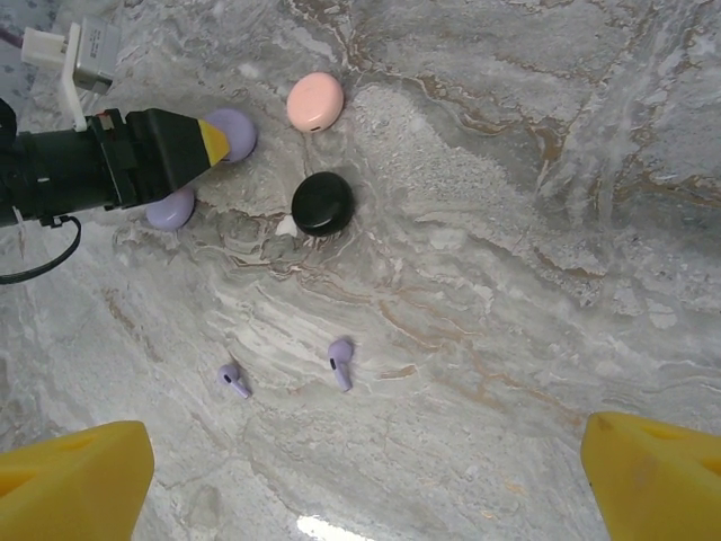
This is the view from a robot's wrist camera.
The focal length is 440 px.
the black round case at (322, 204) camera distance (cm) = 31.8
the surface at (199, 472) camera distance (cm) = 33.4
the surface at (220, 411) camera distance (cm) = 34.0
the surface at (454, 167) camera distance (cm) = 29.9
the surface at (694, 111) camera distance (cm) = 24.0
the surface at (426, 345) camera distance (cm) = 27.8
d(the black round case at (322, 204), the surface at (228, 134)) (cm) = 12.8
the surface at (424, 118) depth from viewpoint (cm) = 31.9
